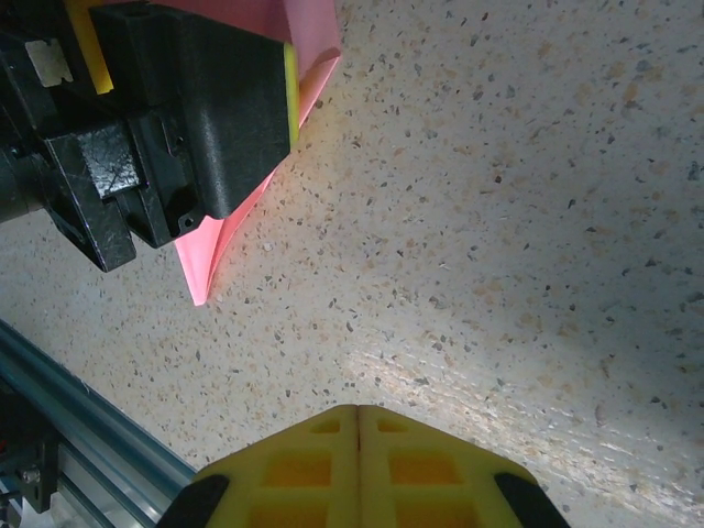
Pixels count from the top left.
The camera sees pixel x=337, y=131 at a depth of 6.4 in.
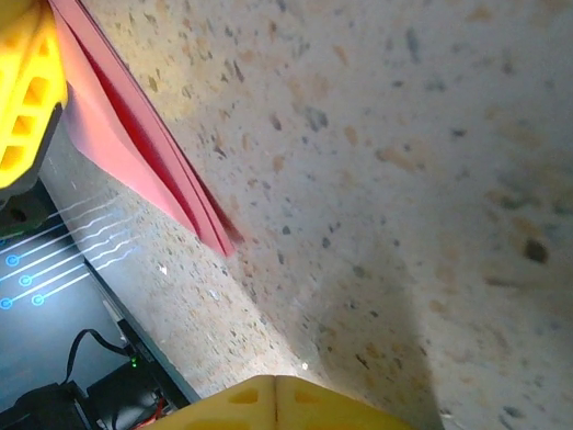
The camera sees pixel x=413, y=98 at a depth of 1.6 in.
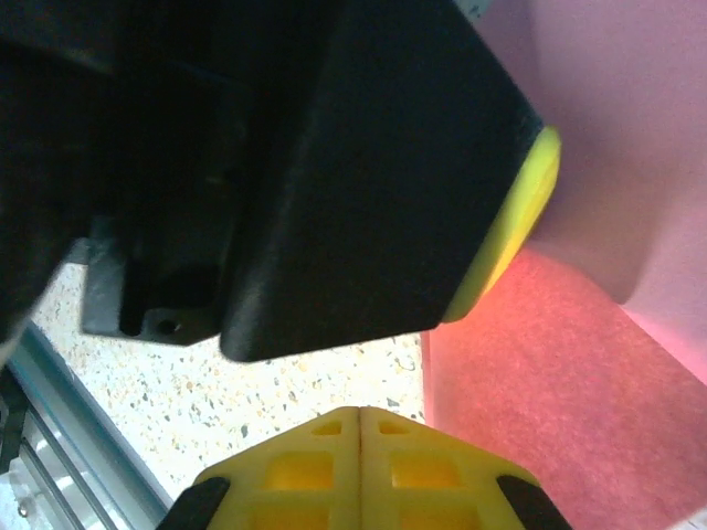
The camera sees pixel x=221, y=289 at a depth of 2.6 in.
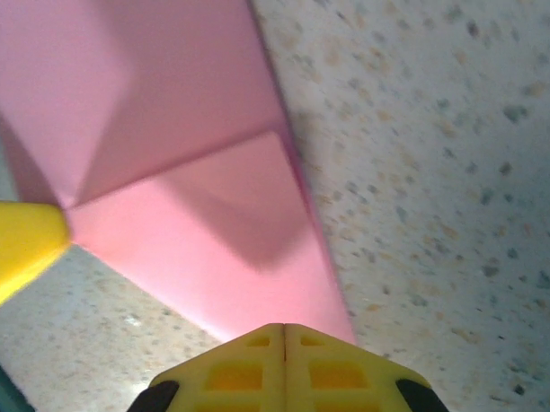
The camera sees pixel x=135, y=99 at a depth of 4.9 in.
